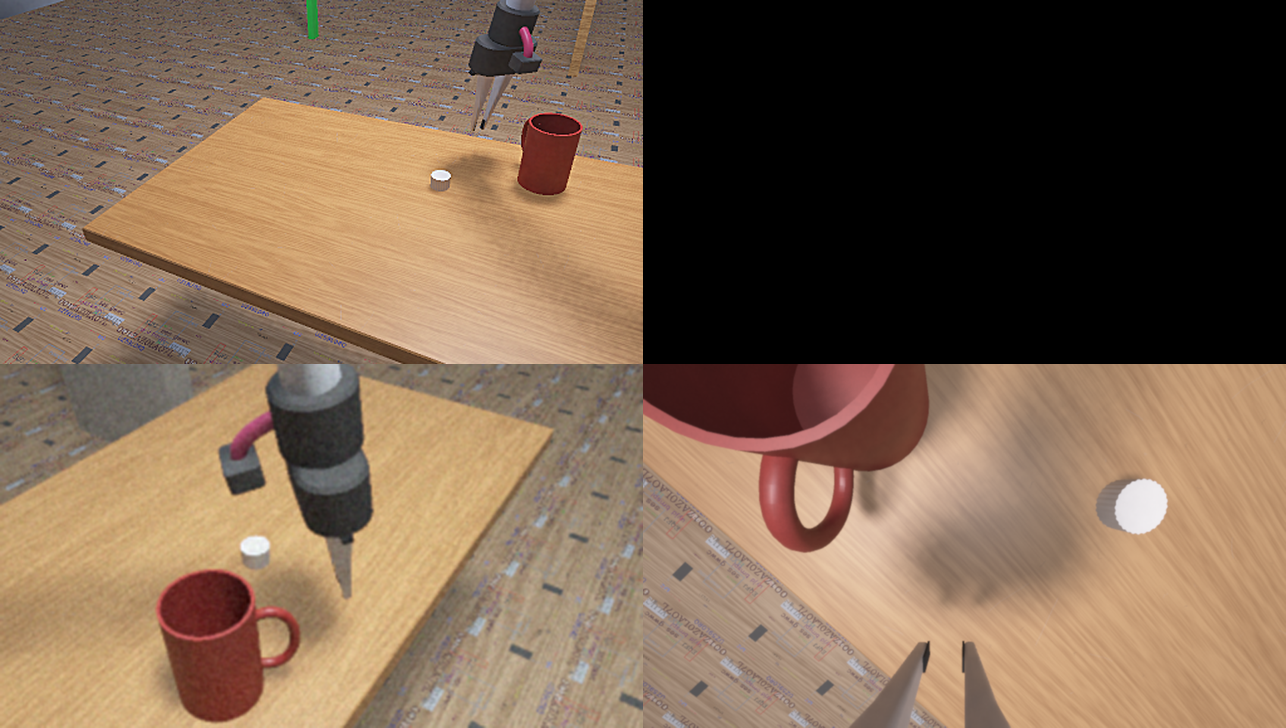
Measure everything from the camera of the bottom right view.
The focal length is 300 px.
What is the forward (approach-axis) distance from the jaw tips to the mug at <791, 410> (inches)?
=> ~0.6 in
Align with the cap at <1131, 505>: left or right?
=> Right
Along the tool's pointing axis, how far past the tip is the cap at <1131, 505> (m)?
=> ~0.025 m
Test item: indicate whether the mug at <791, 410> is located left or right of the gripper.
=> Left
